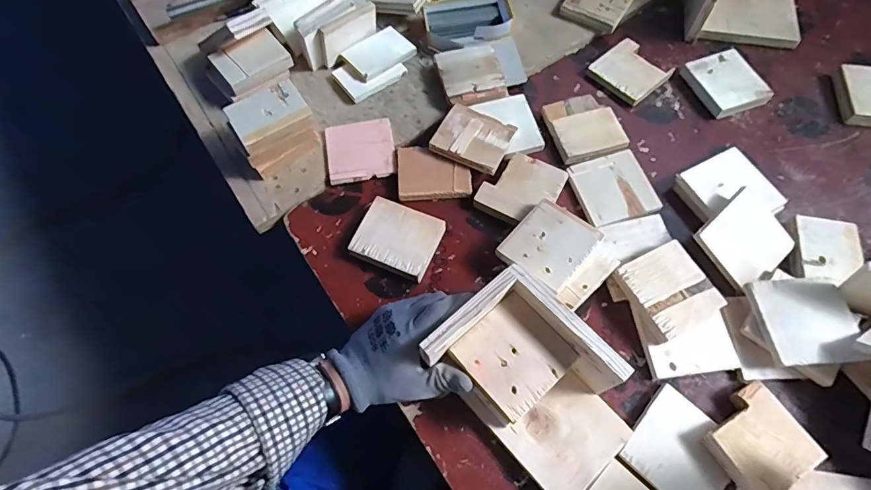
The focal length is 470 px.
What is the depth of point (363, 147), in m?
0.613
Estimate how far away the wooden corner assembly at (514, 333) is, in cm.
43.1
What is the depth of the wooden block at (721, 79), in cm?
65.2
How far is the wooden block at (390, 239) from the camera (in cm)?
55.6
